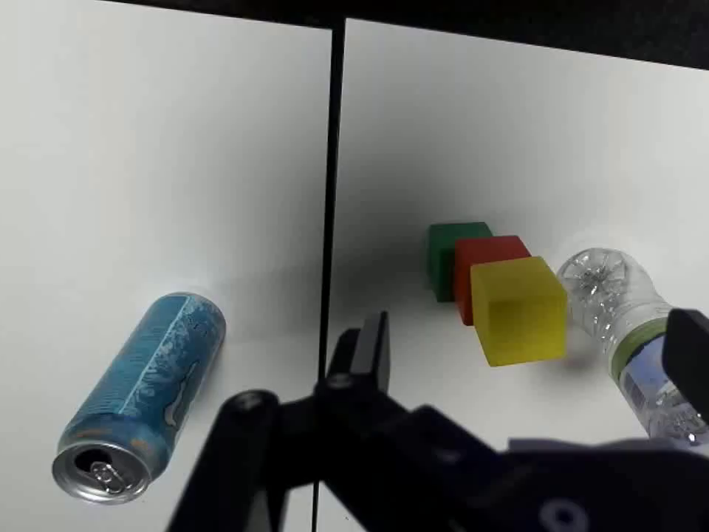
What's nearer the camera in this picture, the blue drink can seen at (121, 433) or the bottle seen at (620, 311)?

The blue drink can.

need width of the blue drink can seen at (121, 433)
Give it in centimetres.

6.2 centimetres.

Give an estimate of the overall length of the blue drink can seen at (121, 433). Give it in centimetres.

17.0 centimetres.

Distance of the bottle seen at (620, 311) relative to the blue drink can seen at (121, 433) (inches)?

13.8 inches.

